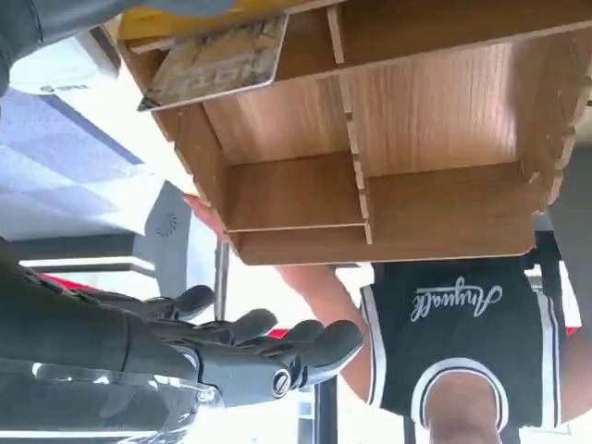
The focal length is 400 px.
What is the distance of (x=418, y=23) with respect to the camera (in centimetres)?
18.2

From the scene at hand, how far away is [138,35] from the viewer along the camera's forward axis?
0.185 meters

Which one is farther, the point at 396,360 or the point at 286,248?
the point at 396,360

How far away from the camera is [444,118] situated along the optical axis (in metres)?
0.254

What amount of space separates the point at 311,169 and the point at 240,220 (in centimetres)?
6.1

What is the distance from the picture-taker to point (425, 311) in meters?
0.912

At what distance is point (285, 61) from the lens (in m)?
0.194

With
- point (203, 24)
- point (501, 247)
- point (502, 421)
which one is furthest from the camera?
point (502, 421)

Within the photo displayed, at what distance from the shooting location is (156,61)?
0.202m

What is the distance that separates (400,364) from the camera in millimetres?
891

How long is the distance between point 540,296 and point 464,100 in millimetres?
832

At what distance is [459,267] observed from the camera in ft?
3.056

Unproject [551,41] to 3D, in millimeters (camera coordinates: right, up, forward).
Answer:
(125, 89, 208)

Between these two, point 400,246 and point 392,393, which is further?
point 392,393

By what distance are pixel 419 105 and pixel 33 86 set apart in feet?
0.872

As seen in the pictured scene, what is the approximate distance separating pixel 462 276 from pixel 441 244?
72.0cm

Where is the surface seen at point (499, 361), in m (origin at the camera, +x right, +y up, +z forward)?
(0.420, -0.290, 0.868)
